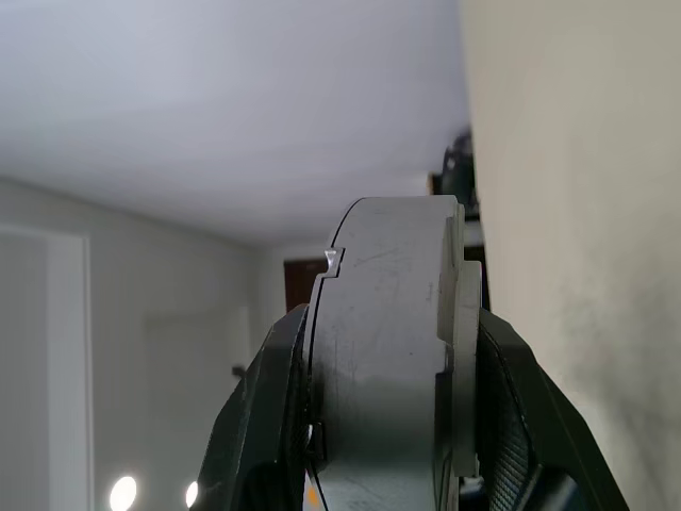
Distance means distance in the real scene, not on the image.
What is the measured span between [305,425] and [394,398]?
0.052 ft

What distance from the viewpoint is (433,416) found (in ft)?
0.226

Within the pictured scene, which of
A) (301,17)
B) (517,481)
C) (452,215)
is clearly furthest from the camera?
(301,17)

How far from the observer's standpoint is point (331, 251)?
0.282 ft

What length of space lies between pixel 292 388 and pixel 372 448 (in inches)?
0.72

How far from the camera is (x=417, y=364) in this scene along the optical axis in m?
0.071

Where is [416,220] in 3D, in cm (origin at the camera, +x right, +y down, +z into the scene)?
(1.7, -0.7, 8.9)

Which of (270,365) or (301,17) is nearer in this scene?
(270,365)

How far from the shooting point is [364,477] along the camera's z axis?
0.238 ft

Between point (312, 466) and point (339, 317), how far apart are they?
2.7cm

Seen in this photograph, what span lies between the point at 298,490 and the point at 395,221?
0.054 metres

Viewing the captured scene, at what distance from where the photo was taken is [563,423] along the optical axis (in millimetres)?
62

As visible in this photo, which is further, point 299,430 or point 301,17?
point 301,17

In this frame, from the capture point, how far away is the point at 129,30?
83.4 cm

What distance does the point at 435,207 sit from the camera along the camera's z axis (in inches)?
3.57

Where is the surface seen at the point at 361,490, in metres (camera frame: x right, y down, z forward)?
(0.005, 0.042, 0.073)

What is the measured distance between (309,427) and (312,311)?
2.0 cm

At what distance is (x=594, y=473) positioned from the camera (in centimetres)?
5.8

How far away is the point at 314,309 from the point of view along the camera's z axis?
3.08 inches

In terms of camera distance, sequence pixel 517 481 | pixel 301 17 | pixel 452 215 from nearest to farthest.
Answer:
pixel 517 481 < pixel 452 215 < pixel 301 17

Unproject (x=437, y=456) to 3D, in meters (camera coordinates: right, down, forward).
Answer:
(0.017, 0.034, 0.070)
